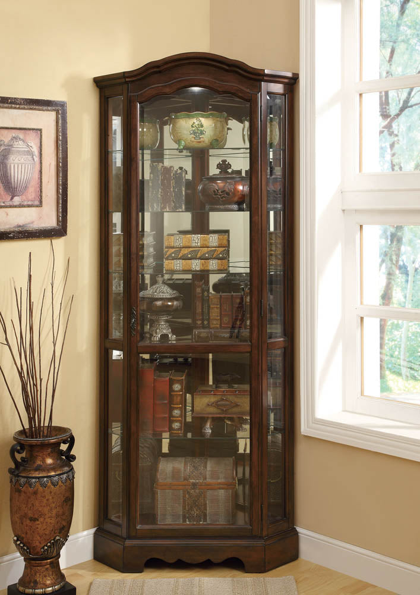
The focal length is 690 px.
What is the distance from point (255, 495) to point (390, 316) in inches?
40.2

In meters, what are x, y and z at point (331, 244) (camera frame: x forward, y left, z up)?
(3.22, -0.57, 0.25)

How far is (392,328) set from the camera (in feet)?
10.3

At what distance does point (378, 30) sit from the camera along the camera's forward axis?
312cm

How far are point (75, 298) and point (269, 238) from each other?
0.94 metres

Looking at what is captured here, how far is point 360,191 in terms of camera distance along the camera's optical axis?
316cm

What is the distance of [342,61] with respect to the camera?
126 inches

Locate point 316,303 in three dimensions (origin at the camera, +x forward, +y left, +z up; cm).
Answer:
(317, -49, -3)

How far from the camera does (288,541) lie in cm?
321

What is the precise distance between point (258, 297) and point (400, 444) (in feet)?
2.87

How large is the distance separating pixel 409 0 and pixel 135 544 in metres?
2.71

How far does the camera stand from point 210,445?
3.21 m

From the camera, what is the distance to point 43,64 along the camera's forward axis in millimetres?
2982

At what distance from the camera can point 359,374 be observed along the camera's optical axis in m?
3.26

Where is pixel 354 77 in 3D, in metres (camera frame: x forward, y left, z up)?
(3.19, -0.67, 1.02)

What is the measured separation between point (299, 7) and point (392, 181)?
0.91m

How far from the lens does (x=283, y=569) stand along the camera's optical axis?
3145 mm

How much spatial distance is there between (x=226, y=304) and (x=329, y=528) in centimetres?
114
